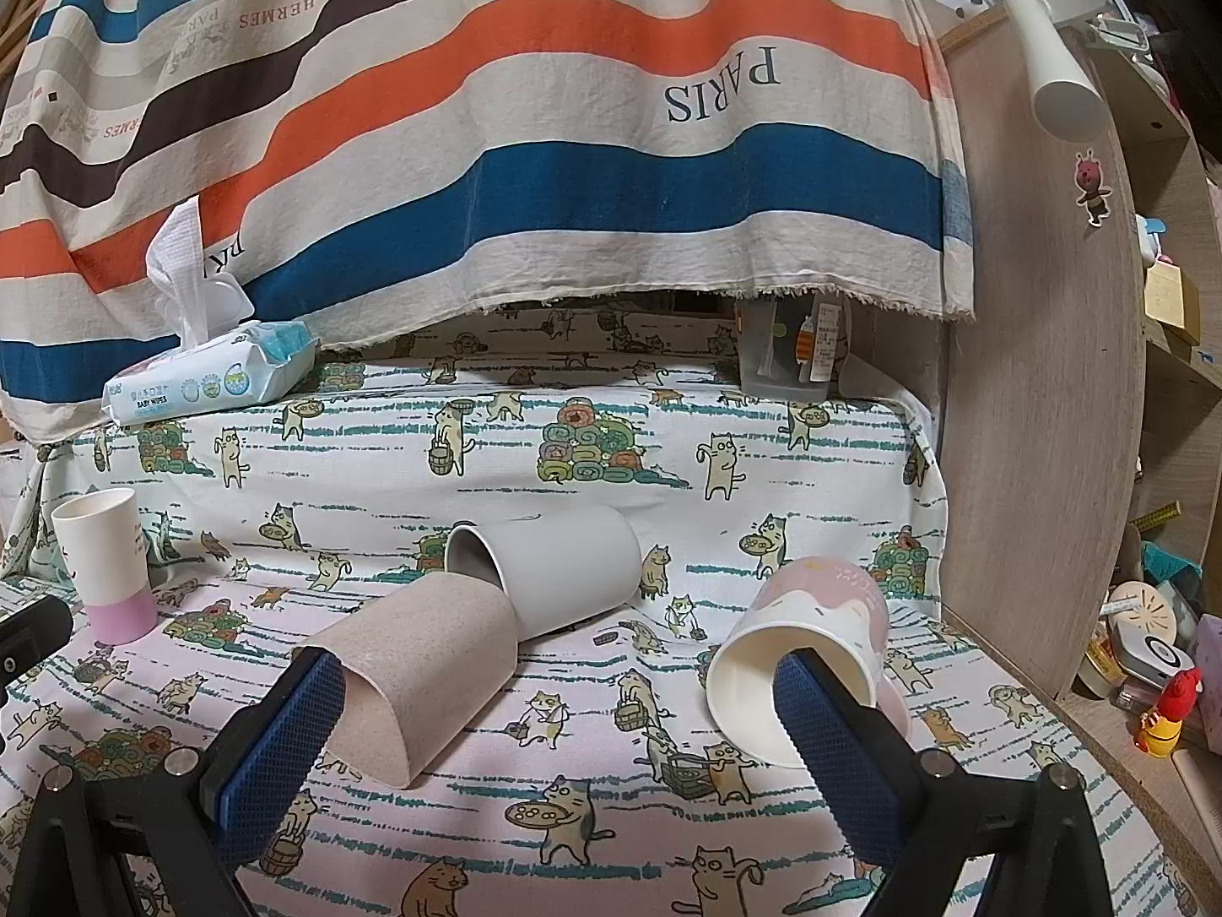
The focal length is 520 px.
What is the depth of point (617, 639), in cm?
32.3
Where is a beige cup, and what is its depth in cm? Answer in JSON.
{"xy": [426, 675], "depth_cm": 20.7}
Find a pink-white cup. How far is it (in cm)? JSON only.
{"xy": [830, 601], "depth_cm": 21.0}
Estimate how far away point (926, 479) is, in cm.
35.5
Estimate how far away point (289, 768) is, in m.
0.077
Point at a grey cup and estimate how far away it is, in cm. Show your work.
Position in the image: (561, 565)
Endpoints: (536, 517), (553, 632)
Apparent span = √((553 − 536)² + (632 − 517)²) = 116 px
Actual span ≈ 7.2 cm
Distance from the camera = focal length × actual span ÷ apparent span = 520 × 7.2 ÷ 116 = 32.3 cm
